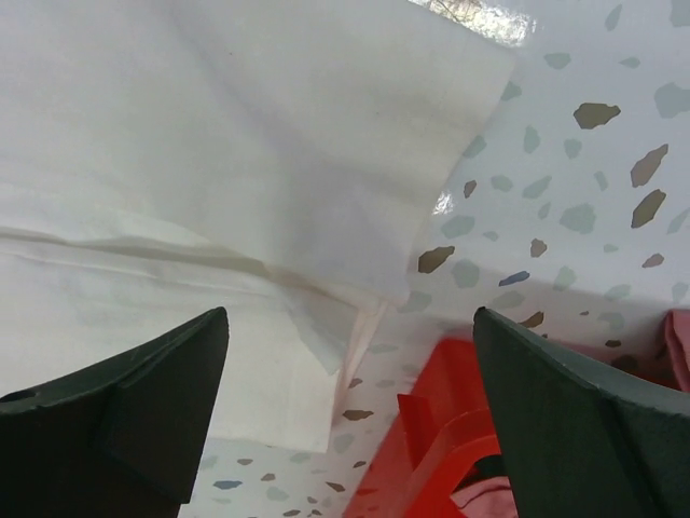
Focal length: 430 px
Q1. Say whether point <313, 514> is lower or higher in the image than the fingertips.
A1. lower

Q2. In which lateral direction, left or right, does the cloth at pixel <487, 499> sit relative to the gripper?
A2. right

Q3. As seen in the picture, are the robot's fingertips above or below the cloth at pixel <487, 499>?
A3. above

